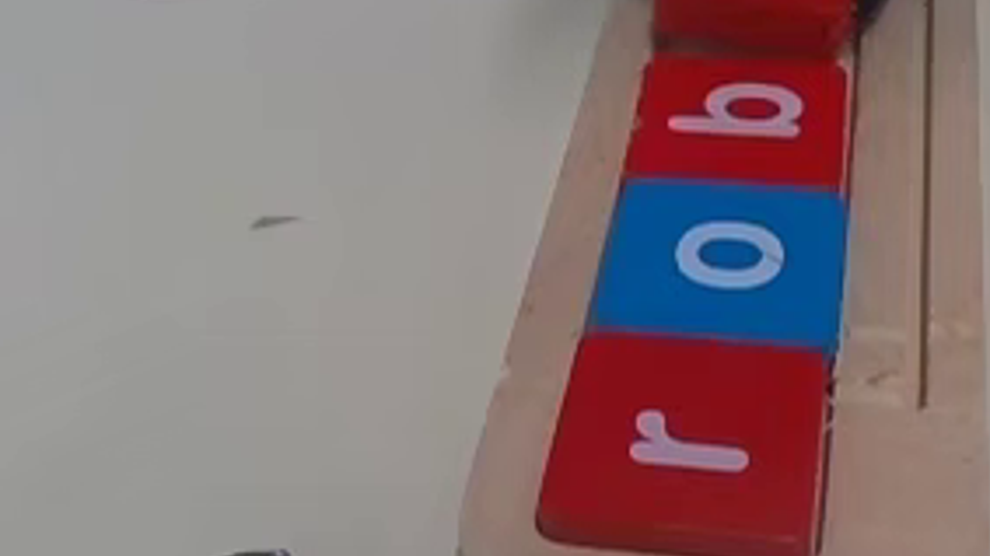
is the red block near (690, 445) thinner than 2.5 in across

Yep

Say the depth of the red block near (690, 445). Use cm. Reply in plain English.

In this image, the depth of the red block near (690, 445) is roughly 17.2 cm.

